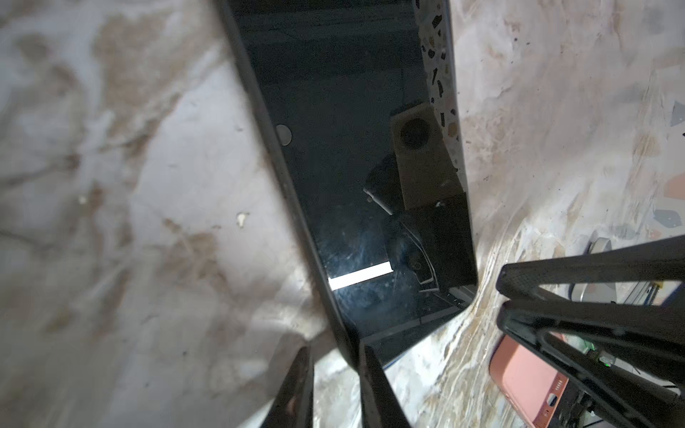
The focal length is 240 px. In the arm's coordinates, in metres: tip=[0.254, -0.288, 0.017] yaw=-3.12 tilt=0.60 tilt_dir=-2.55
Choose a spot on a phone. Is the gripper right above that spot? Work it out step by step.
Phone: pixel (352, 148)
Spot straight below the gripper: (325, 351)
Gap right in the picture ≈ 0.008 m
Gap up in the picture ≈ 0.077 m
Picture right, in the arm's axes = (cos(yaw), sin(yaw)) = (cos(-3.12), sin(-3.12)) = (-1.000, -0.022)
Picture up, in the arm's axes = (-sin(yaw), cos(yaw)) = (0.022, -1.000)
Move = gap right * picture right + gap up * picture up = 0.008 * (-1.000, -0.022) + 0.077 * (0.022, -1.000) = (-0.006, -0.077) m
New position = tip + move = (0.254, -0.288) + (-0.006, -0.077) = (0.248, -0.365) m
Distance to move = sqrt((-0.006)^2 + (-0.077)^2) = 0.077 m
Lined up (within 0.02 m)? 0.077 >= 0.02, so no
